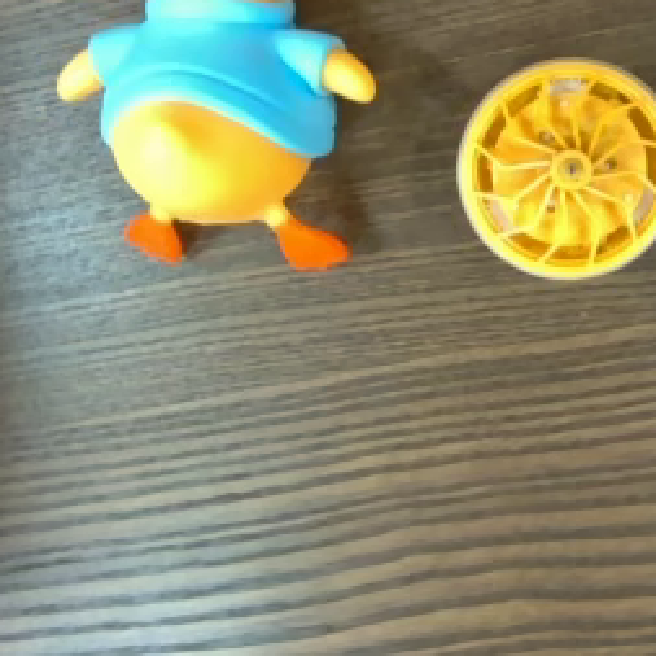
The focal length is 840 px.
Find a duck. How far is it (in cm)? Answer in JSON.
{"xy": [221, 81], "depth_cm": 18.7}
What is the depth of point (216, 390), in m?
0.242
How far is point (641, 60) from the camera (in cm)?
21.5
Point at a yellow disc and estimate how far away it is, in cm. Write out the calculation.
Pixel: (569, 172)
Opposite edges: (570, 60), (570, 278)
Span in pixels = 278 - 60 = 218 px
True span ≈ 5.1 cm
Depth = focal length * true span / span in pixels = 840 * 5.1 / 218 = 19.7 cm
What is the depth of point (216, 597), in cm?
24.9
